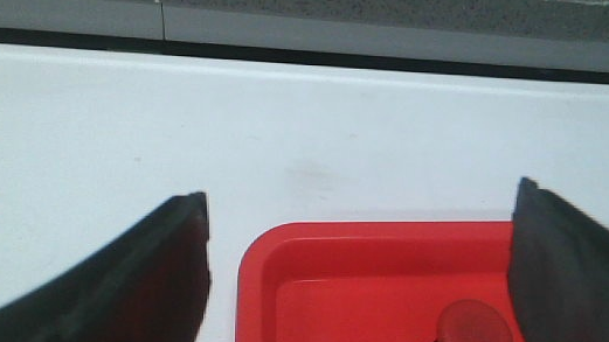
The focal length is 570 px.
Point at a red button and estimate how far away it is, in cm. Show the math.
Position in the image: (473, 336)
Edges: (437, 338), (512, 338)
Span in pixels = 512 - 437 = 75 px
Real span ~ 3.7 cm
Distance from the camera = focal length * real span / span in pixels = 570 * 3.7 / 75 = 28.1 cm
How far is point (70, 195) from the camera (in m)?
0.391
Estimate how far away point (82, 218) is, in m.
0.380
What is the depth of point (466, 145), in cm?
48.9
